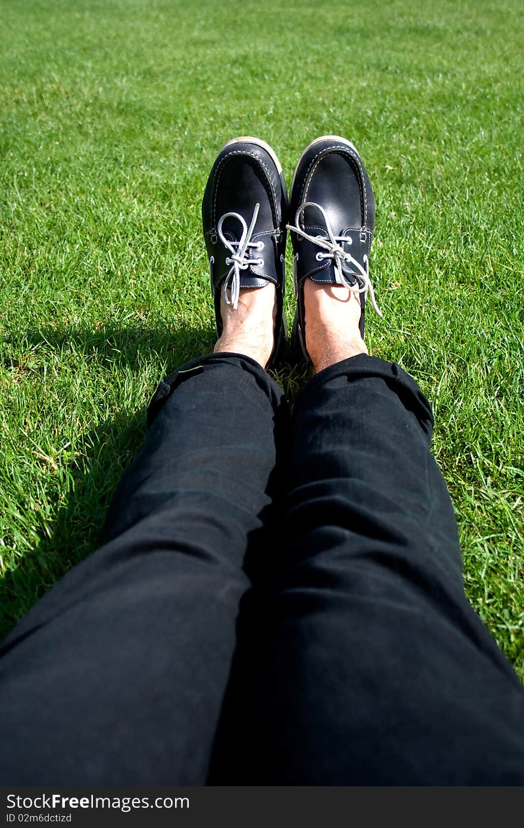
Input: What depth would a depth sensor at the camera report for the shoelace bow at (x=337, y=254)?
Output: Roughly 97.6 cm from the viewpoint.
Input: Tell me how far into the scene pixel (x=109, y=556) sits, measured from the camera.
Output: It's 57.7 cm away.
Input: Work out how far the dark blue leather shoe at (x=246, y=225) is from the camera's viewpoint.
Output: About 100.3 cm from the camera.
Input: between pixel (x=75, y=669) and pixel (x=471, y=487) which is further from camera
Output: Probably pixel (x=471, y=487).
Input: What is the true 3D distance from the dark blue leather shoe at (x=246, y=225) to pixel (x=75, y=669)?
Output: Looks like 64.3 cm.
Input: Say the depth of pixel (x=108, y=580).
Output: It's 56.9 cm away.
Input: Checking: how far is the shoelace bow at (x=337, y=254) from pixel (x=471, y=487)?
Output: roughly 34.7 cm
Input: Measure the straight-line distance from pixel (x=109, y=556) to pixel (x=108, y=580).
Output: Roughly 1.8 cm in a straight line.
